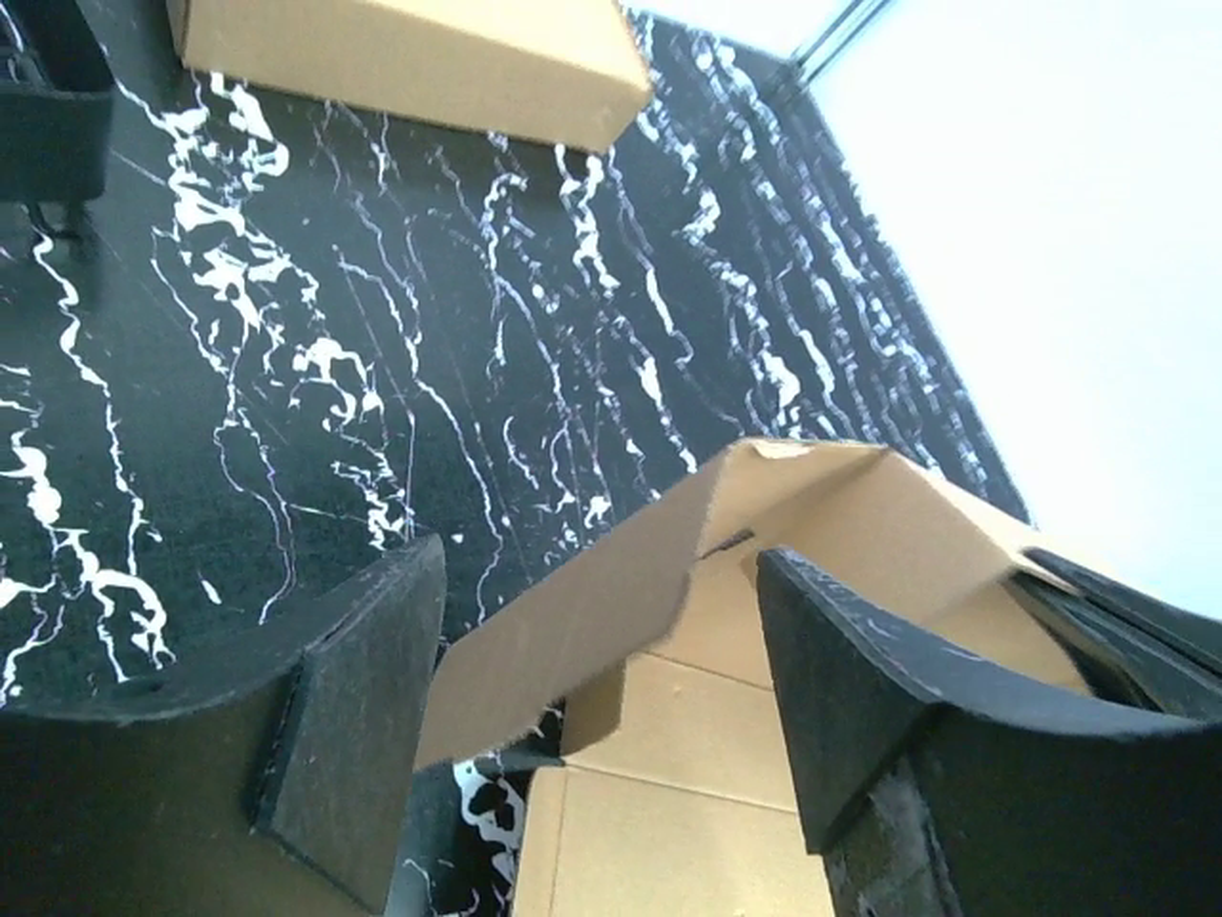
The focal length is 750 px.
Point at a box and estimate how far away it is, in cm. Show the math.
Location: (548, 71)
Edges: (230, 75), (648, 75)
Apparent size = 648 - 230 = 418 px
Actual size: about 24.1 cm
Distance = focal length * actual size / apparent size = 750 * 24.1 / 418 = 43.2 cm
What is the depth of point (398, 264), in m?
0.378
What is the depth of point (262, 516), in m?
0.292
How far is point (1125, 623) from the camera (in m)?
0.185
